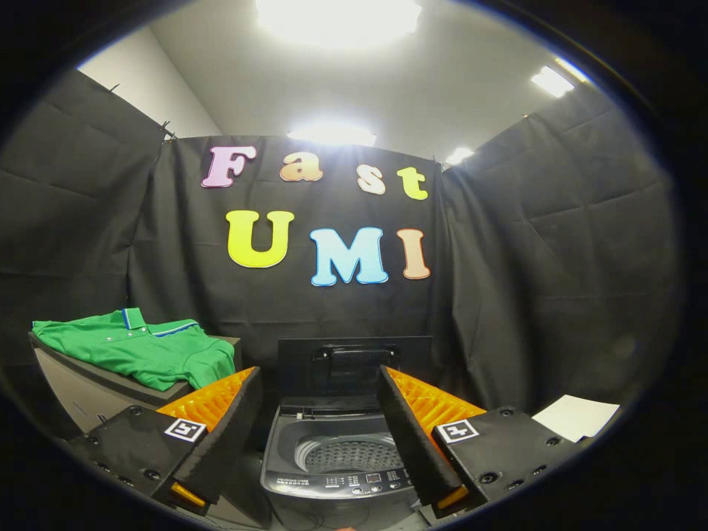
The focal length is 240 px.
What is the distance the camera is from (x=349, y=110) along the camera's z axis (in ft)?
7.56

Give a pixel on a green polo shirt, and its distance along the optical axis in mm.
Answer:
(143, 352), 230 mm

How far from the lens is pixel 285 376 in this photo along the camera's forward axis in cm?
46.7

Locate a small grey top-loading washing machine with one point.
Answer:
[339,464]

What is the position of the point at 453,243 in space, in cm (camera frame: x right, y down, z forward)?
(55.3, -14.1, 126.1)

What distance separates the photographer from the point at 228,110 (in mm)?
1982

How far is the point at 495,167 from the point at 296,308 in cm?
130.9

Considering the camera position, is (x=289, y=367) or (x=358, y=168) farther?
(x=358, y=168)

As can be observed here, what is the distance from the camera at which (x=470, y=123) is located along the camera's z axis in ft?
7.54

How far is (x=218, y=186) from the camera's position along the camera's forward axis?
1.05 meters

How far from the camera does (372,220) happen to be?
1251 millimetres

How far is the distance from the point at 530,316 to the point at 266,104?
3.16m

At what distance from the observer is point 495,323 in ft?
3.12

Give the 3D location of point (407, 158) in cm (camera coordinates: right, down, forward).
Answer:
(38.0, -83.4, 146.9)

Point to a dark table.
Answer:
(70, 380)

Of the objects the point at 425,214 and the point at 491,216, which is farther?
the point at 425,214

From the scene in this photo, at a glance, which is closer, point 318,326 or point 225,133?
point 318,326

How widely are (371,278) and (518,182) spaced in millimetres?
928

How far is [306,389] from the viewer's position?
0.47 metres

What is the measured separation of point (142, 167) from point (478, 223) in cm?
179.7
